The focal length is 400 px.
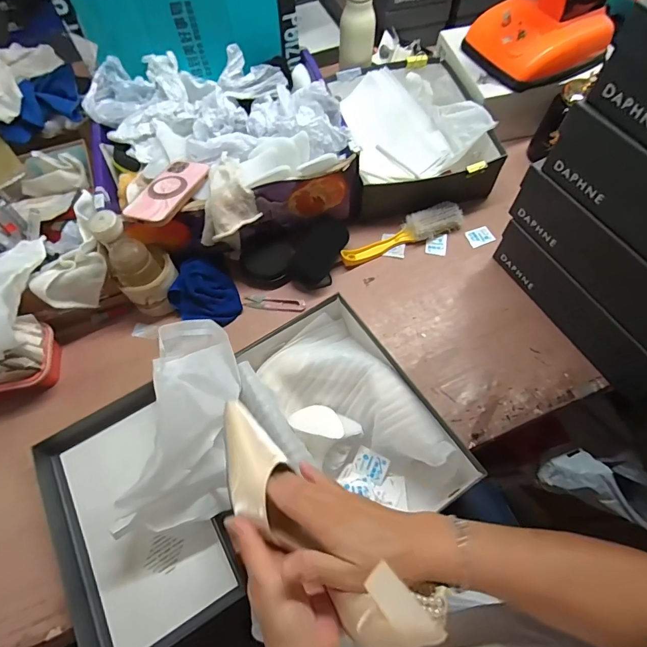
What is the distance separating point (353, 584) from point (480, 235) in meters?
0.59

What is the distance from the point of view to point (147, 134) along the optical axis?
64.8 centimetres

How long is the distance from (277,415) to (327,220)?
1.222ft

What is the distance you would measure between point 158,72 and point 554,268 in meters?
0.70

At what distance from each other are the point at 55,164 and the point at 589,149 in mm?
796

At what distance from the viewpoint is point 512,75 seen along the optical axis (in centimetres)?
70.0

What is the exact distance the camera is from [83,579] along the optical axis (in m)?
0.49

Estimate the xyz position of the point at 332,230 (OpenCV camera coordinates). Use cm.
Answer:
(1.5, -15.9, 68.3)

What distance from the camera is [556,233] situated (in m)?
0.55

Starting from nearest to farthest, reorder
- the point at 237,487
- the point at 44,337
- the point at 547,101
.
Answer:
the point at 237,487 < the point at 44,337 < the point at 547,101

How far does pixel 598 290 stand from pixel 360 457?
383 millimetres

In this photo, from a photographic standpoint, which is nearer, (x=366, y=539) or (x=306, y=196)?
(x=366, y=539)

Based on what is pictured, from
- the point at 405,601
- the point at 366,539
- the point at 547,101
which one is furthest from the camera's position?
the point at 547,101

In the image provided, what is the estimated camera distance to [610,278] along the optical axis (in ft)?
1.67

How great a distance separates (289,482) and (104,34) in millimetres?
722

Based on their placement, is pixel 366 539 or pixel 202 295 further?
pixel 202 295

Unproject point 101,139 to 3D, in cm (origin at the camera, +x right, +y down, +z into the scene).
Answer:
(-36.2, -30.0, 64.6)

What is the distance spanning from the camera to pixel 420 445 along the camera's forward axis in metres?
0.49

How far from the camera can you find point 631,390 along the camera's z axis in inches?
34.49

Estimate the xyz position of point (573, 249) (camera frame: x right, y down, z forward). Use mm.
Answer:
(332, -99, 538)

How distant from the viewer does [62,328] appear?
2.055 feet

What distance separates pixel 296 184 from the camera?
2.012ft
